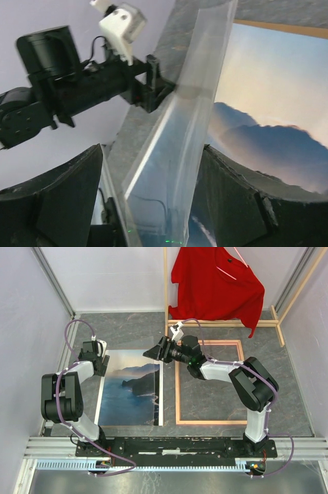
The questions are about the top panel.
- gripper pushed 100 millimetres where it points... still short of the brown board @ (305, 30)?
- yep
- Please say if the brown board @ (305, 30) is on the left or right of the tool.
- right
